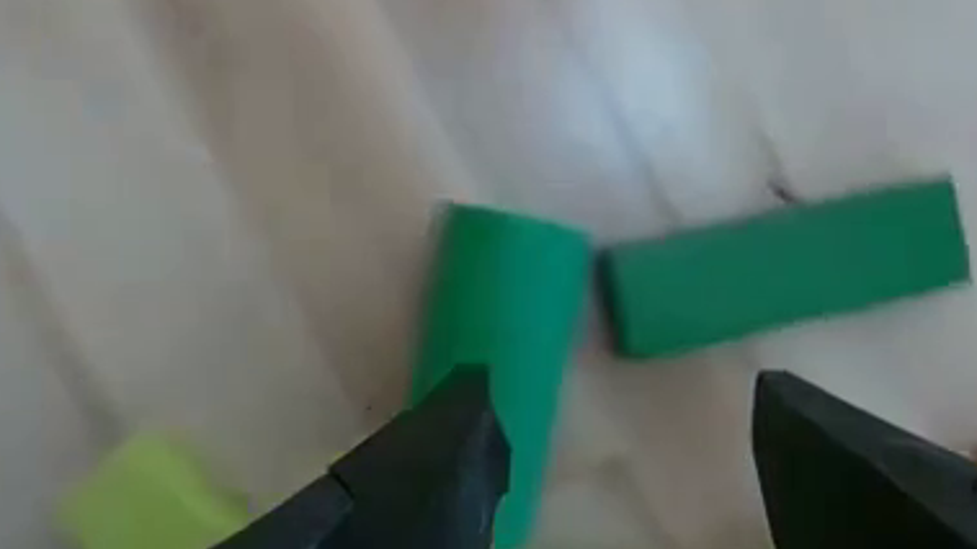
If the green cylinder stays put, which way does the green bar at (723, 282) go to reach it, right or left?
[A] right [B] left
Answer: [B]
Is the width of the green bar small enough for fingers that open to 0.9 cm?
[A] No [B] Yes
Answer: [A]
